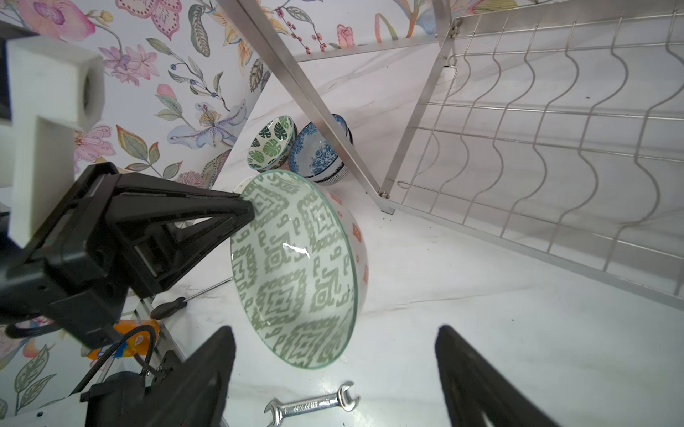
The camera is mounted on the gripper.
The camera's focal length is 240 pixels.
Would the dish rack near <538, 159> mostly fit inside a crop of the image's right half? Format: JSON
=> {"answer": "yes"}
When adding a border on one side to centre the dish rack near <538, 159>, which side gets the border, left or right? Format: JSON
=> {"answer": "right"}
